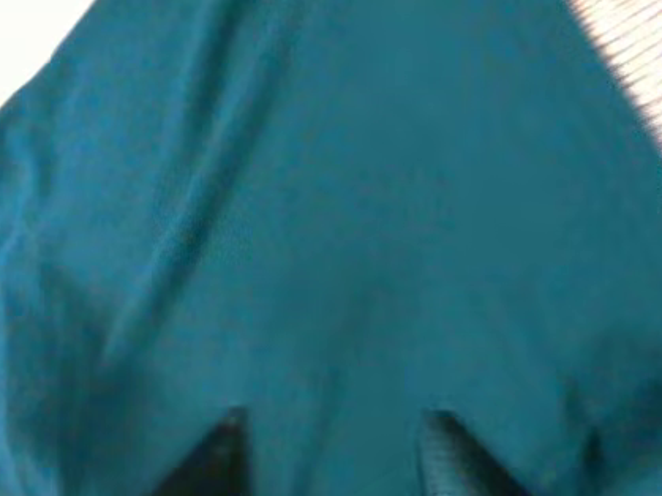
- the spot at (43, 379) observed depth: 37.4 cm.
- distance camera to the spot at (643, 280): 16.6 cm.
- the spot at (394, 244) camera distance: 21.6 cm.
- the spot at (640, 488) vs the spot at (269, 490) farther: The spot at (269, 490).
